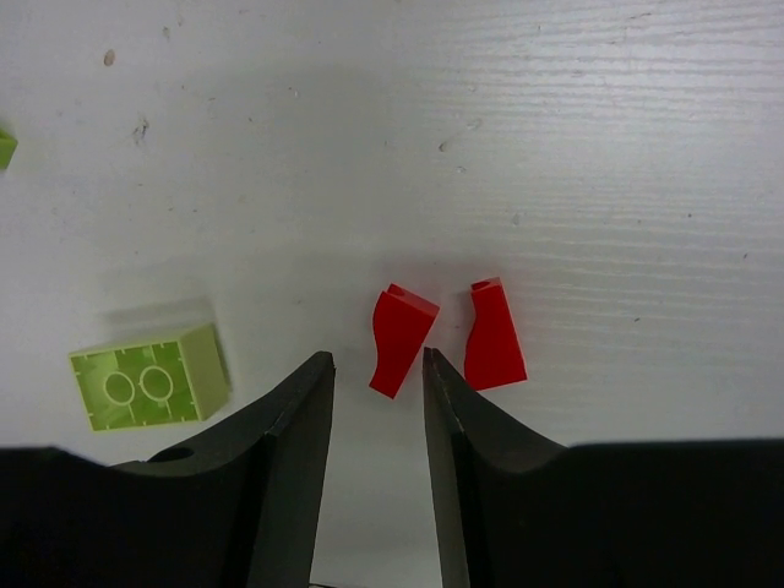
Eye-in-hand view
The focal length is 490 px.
A speaker who always confuses left and right asks for 'the left one' of the red sloped lego at pixel (x=404, y=317) and the larger lime-green brick at pixel (x=164, y=379) in this picture. Which do they actually want, the red sloped lego at pixel (x=404, y=317) or the larger lime-green brick at pixel (x=164, y=379)? The red sloped lego
Would a leftward swipe starting at the larger lime-green brick at pixel (x=164, y=379), as seen by the camera, head toward the red sloped lego at pixel (x=404, y=317)? No
